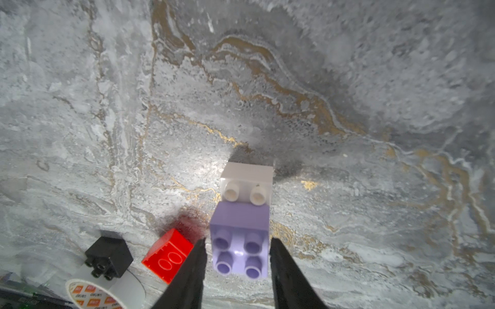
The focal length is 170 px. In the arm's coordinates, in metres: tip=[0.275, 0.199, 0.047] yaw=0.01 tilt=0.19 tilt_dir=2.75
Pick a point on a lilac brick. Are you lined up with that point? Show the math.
Lilac brick: pixel (238, 254)
Going straight down, the gripper lands at: (241, 249)
Gap right in the image: about 0.000 m
Gap up in the image: about 0.005 m (measured parallel to the ground, though from here the point appears below the landing spot)
Image right, in the arm's axes = (cos(yaw), sin(yaw)) = (cos(0.01), sin(0.01)) = (1.000, 0.010)
Image up, in the arm's axes = (-sin(yaw), cos(yaw)) = (-0.010, 1.000)
Move = gap right * image right + gap up * image up = 0.000 * (1.000, 0.010) + 0.005 * (-0.010, 1.000) = (0.000, 0.005) m
Target = tip + move = (0.275, 0.199) + (0.000, 0.005) = (0.275, 0.204) m
Length of the move = sqrt(0.000^2 + 0.005^2) = 0.005 m
Lined up (within 0.02 m)? 0.005 < 0.02, so yes
